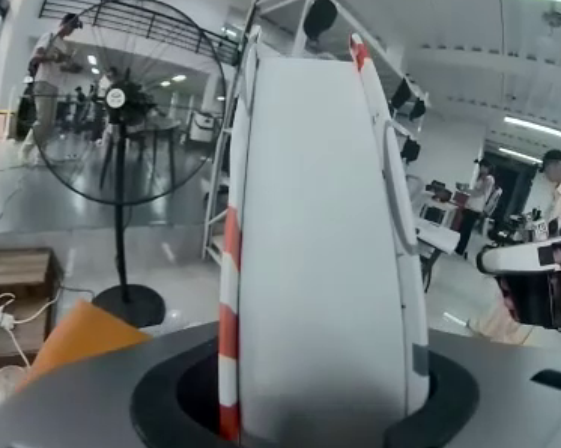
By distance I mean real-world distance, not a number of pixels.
what is distance between point (179, 319) and point (454, 18)
About 3.72 m
Distance of point (448, 27) from camera < 0.69 m? (Y/N)
N
Give the 3D distance separating point (381, 53) and point (448, 27).
About 1.67 m
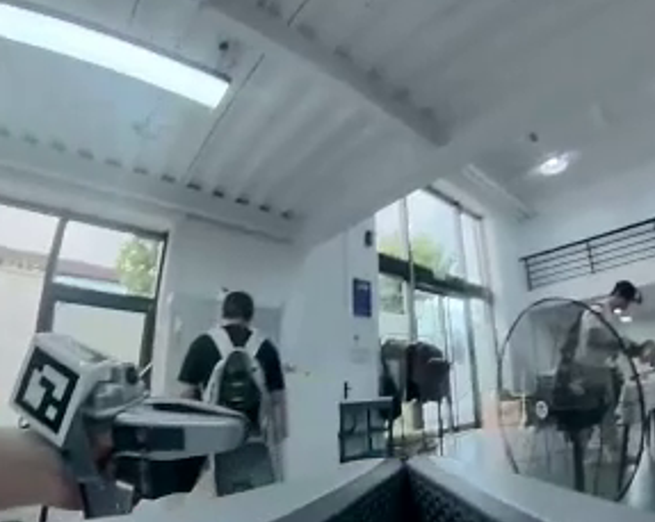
what is distance between point (443, 390) and point (496, 317)
About 2.84 m
Distance of point (391, 96) from camera < 1.6 m? (Y/N)
N
Give the 3D distance separating point (391, 96) and point (190, 160).
About 1.73 m
